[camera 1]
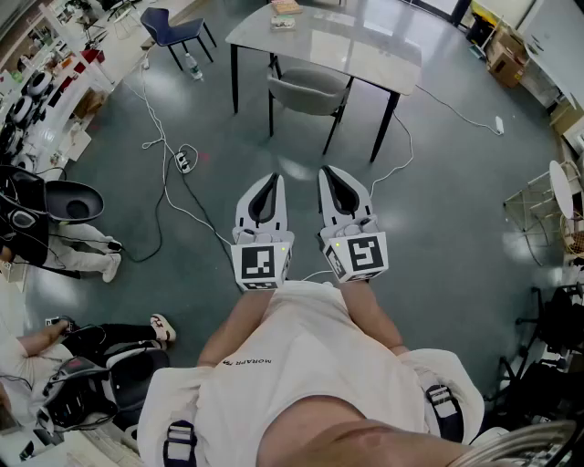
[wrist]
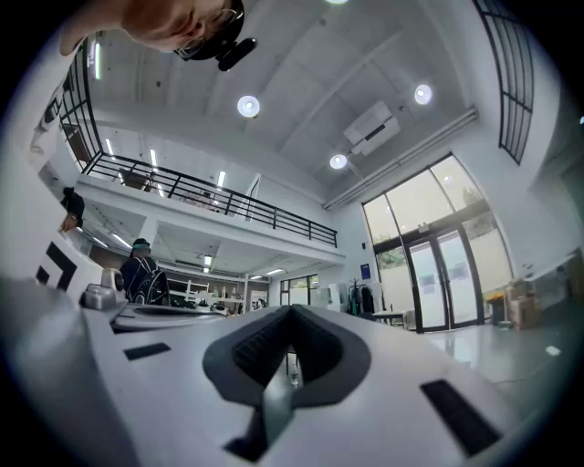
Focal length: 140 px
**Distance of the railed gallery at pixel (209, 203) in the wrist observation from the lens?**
294 cm

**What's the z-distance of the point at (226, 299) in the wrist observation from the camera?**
235 cm

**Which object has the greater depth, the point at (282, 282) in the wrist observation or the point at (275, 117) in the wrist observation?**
the point at (282, 282) in the wrist observation

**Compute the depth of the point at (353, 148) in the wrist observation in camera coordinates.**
361 cm

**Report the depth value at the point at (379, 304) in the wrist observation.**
317 cm

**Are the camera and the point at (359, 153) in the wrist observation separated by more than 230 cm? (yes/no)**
yes

